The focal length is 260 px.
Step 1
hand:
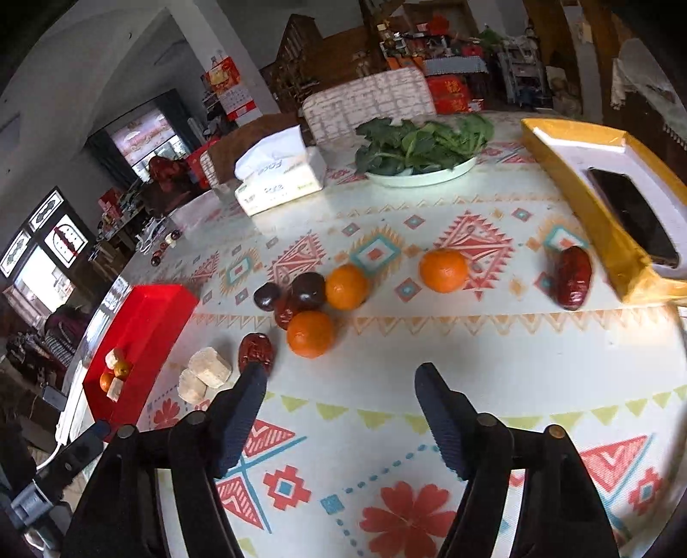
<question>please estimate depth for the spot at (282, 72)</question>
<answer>About 2.488m</answer>
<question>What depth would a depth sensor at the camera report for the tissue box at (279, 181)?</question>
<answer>About 0.363m</answer>
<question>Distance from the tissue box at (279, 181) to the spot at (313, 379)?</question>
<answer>About 0.303m</answer>
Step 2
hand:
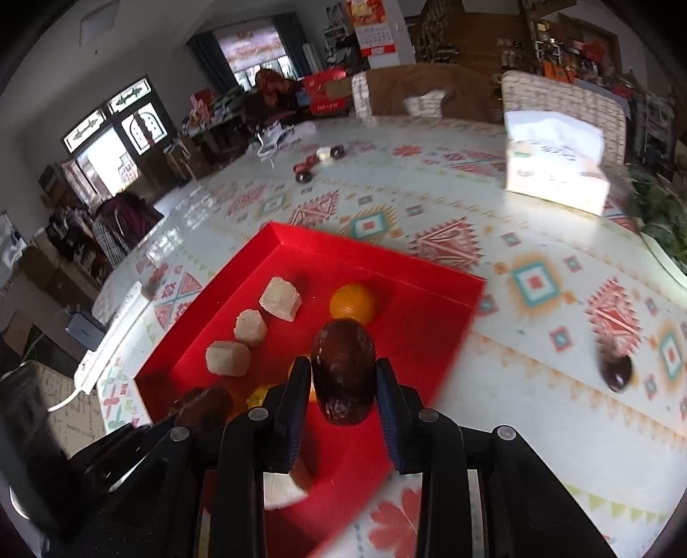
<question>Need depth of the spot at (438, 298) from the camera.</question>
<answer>About 0.198m</answer>
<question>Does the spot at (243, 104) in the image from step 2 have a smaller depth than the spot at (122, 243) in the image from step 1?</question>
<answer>Yes</answer>
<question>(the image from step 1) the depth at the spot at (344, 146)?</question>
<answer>About 0.494m</answer>
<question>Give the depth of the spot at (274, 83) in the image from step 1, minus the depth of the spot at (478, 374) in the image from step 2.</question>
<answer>2.232m</answer>
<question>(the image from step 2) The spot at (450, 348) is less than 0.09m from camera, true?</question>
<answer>No</answer>
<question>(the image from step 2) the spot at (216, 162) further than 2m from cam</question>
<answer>Yes</answer>
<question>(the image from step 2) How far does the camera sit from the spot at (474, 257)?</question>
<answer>About 0.215m</answer>
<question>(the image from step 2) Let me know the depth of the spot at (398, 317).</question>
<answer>About 0.199m</answer>
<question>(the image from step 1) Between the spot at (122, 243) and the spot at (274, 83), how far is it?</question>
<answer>About 3.427m</answer>
